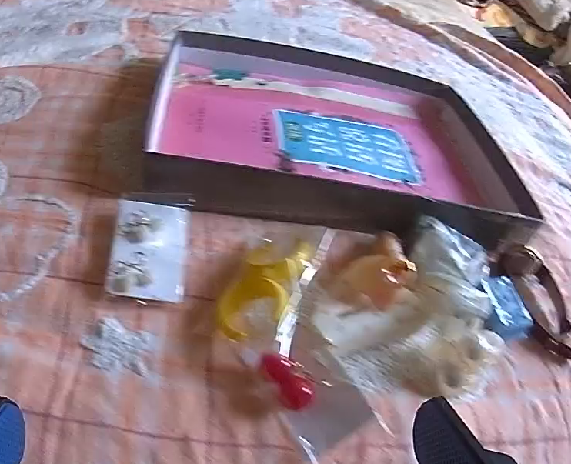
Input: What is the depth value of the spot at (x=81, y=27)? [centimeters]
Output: It's roughly 47.8 centimeters from the lens.
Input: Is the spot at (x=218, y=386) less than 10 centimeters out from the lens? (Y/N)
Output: N
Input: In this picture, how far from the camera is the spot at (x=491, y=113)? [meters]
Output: 0.571 meters from the camera.
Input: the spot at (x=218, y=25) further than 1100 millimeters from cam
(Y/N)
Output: N
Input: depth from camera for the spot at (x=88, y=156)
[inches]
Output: I'd estimate 12.4 inches.
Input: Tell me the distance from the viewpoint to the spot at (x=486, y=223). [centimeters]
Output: The camera is 32.5 centimeters from the spot at (x=486, y=223).
